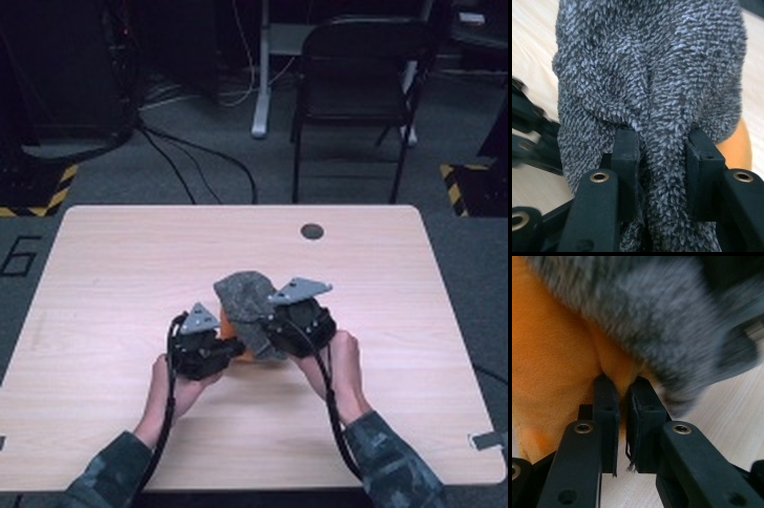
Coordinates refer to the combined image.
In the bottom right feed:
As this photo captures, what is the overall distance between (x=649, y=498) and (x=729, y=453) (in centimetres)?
7.7

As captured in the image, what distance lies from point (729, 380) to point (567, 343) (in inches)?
7.26

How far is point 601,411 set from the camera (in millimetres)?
77

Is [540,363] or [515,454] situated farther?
[515,454]

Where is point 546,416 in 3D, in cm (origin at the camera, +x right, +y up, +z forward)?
(-4.3, -1.6, 10.2)

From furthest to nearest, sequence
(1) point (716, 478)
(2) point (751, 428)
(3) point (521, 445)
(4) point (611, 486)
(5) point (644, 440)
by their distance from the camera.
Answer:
(2) point (751, 428) → (4) point (611, 486) → (3) point (521, 445) → (5) point (644, 440) → (1) point (716, 478)

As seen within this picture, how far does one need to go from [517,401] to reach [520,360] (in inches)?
0.88

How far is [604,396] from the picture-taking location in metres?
0.087

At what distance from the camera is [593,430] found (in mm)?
67

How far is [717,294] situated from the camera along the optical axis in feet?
0.291

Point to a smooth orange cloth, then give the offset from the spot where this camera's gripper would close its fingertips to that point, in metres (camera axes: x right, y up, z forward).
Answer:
[530, 345], offset (-0.041, 0.025, -0.014)

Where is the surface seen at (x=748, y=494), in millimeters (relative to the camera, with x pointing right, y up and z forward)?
(22, -23, 50)

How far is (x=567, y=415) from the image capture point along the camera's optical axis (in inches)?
4.18

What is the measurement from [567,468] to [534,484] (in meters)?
0.013

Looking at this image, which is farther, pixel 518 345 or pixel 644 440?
pixel 518 345

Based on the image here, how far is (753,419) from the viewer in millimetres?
219

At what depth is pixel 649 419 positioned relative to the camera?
7.6cm

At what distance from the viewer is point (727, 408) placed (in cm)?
21.8
